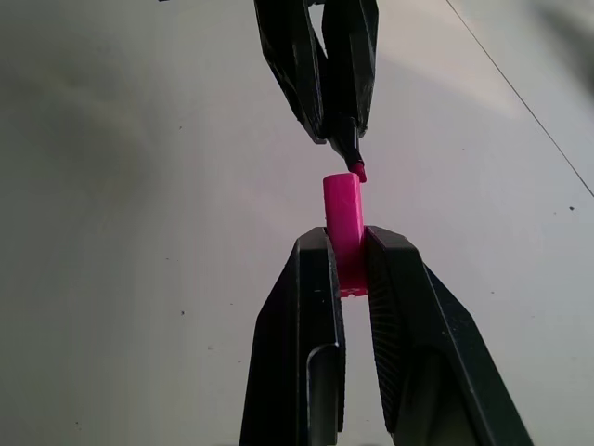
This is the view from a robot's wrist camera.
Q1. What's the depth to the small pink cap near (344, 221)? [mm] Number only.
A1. 99

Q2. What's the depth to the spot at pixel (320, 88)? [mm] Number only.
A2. 123

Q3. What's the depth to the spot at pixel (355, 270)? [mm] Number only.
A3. 95

